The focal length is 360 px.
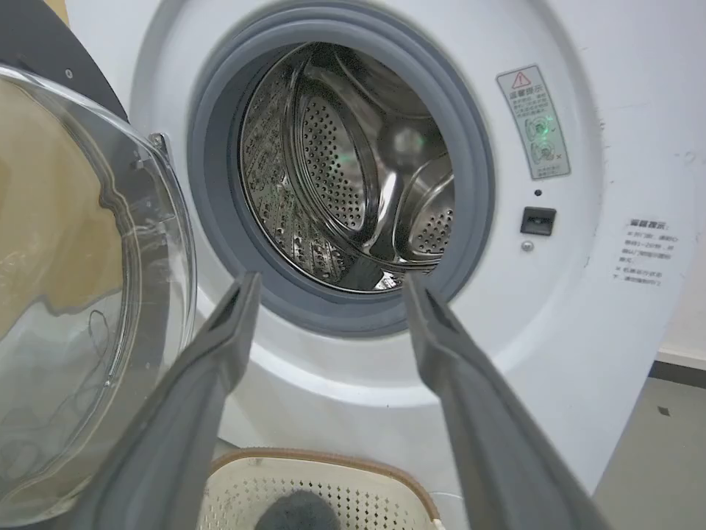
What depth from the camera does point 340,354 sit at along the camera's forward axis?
1.454 ft

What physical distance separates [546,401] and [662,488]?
18.36 inches

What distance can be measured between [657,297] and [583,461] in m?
0.18

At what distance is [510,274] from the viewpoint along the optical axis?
320 millimetres

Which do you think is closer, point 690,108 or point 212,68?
point 690,108

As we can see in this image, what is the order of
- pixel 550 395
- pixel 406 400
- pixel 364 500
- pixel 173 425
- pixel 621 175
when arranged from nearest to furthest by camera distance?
1. pixel 173 425
2. pixel 621 175
3. pixel 550 395
4. pixel 406 400
5. pixel 364 500

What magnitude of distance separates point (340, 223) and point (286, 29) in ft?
1.59

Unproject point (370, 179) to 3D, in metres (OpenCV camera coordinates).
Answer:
(0.034, -0.172, 0.733)

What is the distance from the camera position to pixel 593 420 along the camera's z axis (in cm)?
32.8

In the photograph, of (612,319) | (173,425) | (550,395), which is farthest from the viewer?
(550,395)

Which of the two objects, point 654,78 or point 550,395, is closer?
point 654,78

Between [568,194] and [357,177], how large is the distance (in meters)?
0.50

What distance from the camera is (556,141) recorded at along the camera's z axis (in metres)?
0.27

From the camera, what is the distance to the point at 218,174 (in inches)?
17.14

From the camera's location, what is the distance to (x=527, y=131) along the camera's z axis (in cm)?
27.1

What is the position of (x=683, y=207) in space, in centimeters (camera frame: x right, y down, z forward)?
(21.2, -3.7, 23.9)

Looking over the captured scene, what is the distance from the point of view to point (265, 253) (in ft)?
1.63

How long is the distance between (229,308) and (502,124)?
26.0cm

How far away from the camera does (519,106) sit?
266 millimetres

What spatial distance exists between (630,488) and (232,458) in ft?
2.04

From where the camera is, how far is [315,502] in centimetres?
47.2

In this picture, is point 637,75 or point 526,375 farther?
point 526,375

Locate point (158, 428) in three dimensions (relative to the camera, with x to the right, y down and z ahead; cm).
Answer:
(-3.4, 2.9, 6.1)
